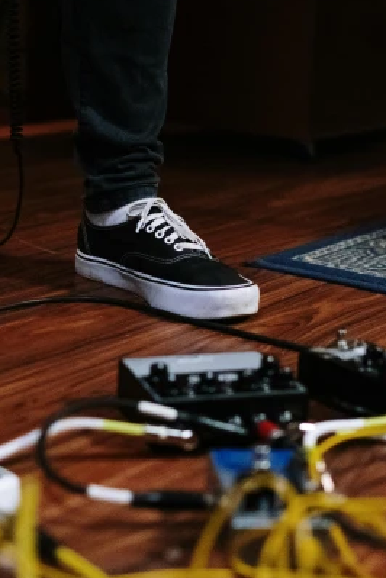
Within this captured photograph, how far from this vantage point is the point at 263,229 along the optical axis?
1.56 m

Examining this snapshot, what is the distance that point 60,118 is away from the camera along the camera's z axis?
2649 mm

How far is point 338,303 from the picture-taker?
1199 millimetres

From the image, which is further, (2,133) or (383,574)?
(2,133)

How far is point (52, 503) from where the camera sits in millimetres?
687

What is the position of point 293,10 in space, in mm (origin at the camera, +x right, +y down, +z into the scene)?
(206, -567, 2184)

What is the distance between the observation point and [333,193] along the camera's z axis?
74.0 inches

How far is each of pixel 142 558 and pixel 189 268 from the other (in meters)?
0.51

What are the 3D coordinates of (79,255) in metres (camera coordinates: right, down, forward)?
(-0.13, -0.04, 1.23)

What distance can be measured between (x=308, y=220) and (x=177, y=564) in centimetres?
106

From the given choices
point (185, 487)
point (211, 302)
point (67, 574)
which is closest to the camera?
point (67, 574)

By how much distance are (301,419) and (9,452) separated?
207 mm

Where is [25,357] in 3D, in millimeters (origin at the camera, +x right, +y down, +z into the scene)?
(-150, 61, 959)

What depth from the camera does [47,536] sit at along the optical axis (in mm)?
588

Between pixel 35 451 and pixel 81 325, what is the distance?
318mm

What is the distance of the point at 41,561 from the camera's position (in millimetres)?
594

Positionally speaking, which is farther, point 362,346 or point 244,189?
point 244,189

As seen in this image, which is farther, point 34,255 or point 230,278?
point 34,255

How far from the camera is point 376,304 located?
1.20 metres

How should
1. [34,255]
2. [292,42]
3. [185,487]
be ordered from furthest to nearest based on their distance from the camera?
1. [292,42]
2. [34,255]
3. [185,487]

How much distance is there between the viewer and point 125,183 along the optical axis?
1173mm

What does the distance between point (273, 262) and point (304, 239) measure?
0.17 meters

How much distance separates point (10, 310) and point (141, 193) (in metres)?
0.20
